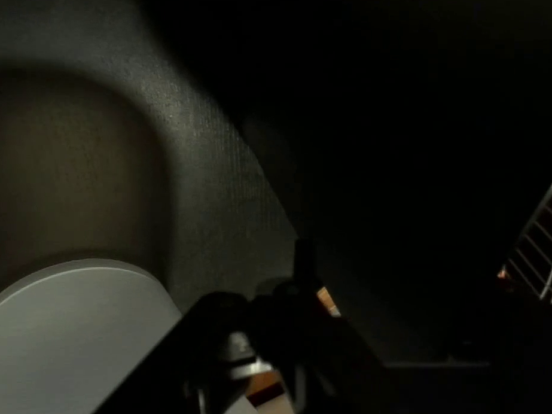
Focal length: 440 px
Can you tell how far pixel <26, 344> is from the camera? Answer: 31.8 cm
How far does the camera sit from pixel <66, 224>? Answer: 34.1 cm
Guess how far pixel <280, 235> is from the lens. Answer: 45.7 cm
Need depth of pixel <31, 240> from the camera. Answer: 33.4 cm
